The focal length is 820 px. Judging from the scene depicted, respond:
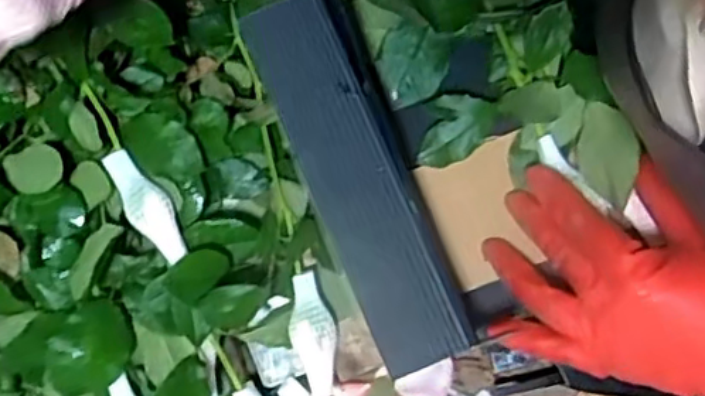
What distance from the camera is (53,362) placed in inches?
20.45

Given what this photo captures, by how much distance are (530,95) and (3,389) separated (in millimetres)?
377

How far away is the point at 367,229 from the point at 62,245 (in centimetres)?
22.6

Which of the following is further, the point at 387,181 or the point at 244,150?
the point at 244,150

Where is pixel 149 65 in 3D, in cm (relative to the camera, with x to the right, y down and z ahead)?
(-13.9, -9.1, 55.9)

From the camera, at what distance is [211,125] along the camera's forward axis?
0.55m

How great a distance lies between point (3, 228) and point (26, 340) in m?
0.08

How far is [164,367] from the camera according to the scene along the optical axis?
0.55 metres

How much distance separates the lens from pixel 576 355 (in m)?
0.45

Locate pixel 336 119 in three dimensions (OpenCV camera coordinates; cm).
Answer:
(-0.9, -4.2, 43.6)

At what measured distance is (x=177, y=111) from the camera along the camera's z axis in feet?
1.79

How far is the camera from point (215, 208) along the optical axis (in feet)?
1.93

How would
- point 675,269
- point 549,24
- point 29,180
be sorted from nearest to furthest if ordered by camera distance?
point 675,269
point 549,24
point 29,180

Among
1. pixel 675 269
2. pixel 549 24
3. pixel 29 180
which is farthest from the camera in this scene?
pixel 29 180

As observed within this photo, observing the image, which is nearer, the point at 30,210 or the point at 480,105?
the point at 480,105

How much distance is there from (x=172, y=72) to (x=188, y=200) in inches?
3.54

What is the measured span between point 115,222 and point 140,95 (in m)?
0.09

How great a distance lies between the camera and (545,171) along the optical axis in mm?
469

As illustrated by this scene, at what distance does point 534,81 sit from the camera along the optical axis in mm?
485

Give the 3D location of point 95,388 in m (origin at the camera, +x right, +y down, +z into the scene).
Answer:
(-0.165, 0.122, 0.531)

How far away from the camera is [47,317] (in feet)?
1.75

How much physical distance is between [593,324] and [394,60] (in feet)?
0.65

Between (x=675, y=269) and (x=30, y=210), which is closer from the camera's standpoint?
(x=675, y=269)
